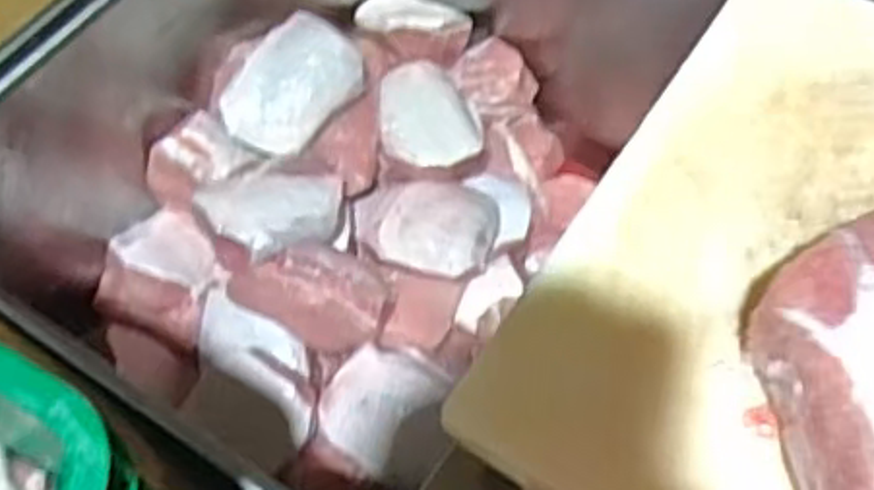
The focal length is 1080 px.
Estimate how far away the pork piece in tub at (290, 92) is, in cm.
118.9
